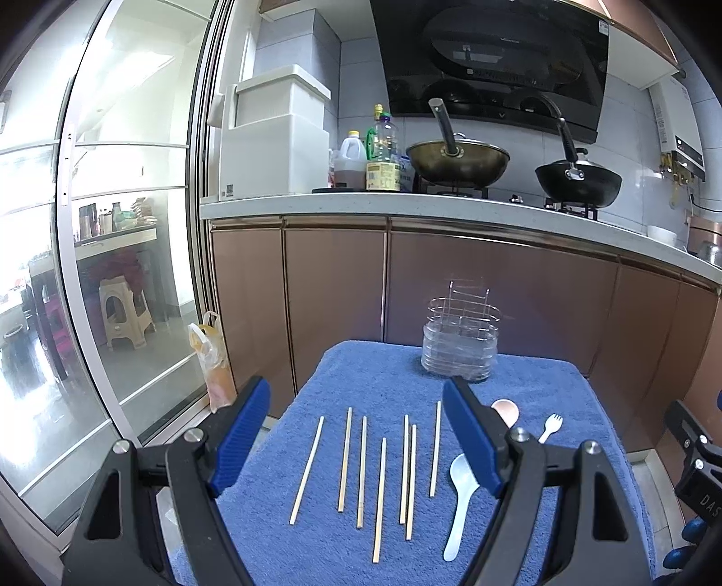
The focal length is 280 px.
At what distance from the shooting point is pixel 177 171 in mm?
767

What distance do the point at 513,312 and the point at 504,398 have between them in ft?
0.667

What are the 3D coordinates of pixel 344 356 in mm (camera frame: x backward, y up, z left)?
(-584, -114, 28)

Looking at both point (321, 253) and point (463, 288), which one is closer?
point (463, 288)

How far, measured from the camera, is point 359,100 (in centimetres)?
95.9

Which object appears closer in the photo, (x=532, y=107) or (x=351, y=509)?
(x=351, y=509)

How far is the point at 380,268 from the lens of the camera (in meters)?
0.598

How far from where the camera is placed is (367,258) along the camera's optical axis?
0.599m

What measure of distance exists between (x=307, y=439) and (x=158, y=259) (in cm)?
83.8

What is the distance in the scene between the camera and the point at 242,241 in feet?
2.239

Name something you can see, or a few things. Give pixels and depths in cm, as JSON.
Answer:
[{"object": "blue towel", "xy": [374, 378], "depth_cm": 50.7}]

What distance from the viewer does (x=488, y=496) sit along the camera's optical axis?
0.819 ft

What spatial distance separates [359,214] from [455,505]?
1.797 ft

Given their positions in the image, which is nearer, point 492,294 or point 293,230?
point 492,294

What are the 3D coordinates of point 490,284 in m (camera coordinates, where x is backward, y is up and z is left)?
(-0.535, 0.039, -0.280)

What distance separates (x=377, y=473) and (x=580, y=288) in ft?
1.826

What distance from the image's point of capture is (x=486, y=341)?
1.489ft

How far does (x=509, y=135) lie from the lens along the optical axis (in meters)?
0.834
